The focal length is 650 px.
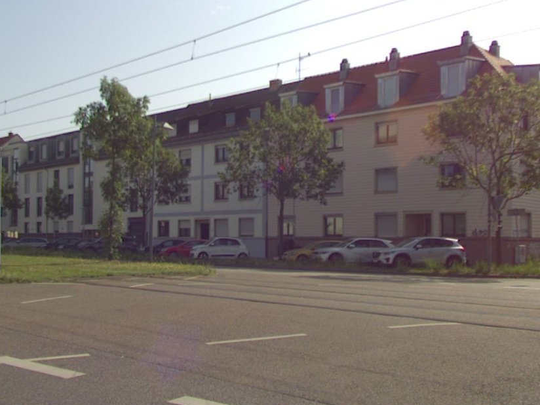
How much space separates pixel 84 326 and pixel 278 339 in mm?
3950

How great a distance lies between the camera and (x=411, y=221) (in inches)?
1673

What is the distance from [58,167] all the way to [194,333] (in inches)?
2601

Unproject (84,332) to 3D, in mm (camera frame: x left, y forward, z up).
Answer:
(3229, 11079, -2191)

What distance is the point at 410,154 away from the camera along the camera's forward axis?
4277 cm

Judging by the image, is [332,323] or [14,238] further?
[14,238]

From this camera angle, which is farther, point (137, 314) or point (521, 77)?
point (521, 77)

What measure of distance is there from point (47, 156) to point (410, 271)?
5487cm

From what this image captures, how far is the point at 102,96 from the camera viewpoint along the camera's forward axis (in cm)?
2907

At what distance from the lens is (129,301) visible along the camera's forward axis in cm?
1635

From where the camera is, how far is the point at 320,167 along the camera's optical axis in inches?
1521

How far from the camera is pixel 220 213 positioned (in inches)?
2121

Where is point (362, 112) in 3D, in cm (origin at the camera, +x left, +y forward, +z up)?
(-629, 4630, 605)

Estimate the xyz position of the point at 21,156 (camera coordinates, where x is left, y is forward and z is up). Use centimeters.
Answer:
(3013, 7737, 544)

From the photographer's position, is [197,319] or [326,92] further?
[326,92]

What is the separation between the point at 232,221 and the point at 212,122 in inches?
415

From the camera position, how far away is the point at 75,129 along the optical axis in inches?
1133

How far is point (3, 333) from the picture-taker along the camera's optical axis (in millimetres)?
10911

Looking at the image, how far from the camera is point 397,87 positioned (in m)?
44.3

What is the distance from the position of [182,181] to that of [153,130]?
19175mm

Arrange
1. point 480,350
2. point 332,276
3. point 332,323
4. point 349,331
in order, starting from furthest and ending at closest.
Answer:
point 332,276 → point 332,323 → point 349,331 → point 480,350

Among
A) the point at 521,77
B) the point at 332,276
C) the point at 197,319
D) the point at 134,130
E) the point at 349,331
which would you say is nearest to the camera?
the point at 349,331

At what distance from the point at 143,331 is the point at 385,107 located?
3584cm
